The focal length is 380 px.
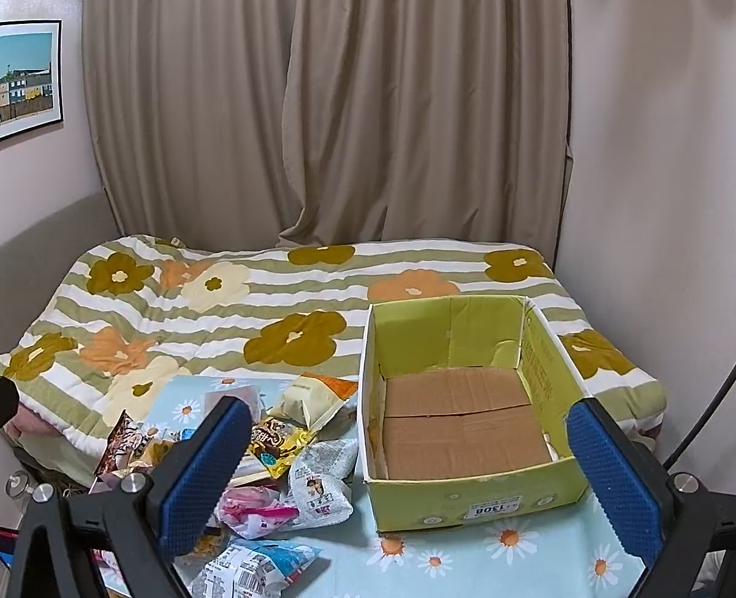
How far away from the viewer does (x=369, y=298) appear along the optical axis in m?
1.186

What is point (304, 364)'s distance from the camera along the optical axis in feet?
3.063

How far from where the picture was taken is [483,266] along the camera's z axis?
4.267 feet

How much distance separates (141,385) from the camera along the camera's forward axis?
847 mm

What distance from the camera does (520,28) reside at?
110.5 cm

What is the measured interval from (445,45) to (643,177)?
0.883m

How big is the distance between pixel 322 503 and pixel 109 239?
5.705ft

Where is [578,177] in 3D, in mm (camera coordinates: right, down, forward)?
(805, -476, 1241)

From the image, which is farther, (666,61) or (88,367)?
(88,367)

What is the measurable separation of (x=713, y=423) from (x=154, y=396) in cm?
131.9

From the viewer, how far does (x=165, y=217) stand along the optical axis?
66.70 inches

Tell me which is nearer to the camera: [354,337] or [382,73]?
[354,337]

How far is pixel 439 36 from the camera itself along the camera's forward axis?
1.180m

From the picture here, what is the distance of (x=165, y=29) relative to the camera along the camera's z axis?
1.176 meters

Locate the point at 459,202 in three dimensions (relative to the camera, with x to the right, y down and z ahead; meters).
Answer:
(0.390, -0.419, 1.560)

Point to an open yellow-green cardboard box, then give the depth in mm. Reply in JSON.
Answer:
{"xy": [468, 495], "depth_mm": 312}

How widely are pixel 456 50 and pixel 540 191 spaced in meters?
0.680

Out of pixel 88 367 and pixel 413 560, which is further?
pixel 88 367
